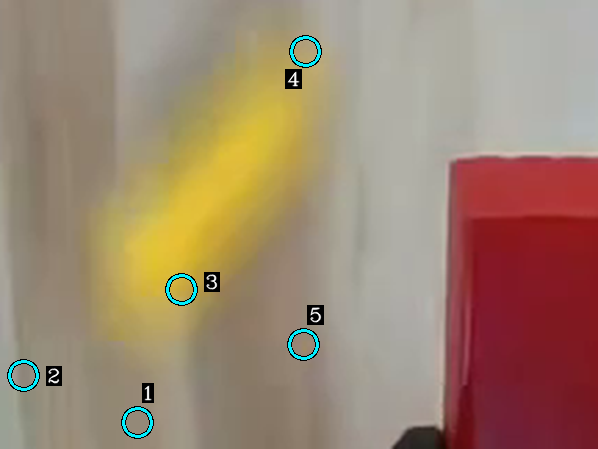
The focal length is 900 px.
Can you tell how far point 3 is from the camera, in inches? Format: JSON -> {"estimate_in": 9.4}
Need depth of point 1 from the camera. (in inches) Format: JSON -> {"estimate_in": 9.7}
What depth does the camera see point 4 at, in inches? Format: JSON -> {"estimate_in": 10.5}
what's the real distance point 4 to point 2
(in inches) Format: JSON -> {"estimate_in": 4.7}
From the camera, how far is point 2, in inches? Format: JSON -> {"estimate_in": 10.0}
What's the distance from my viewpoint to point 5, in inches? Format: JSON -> {"estimate_in": 9.8}
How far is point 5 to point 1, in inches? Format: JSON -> {"estimate_in": 1.9}
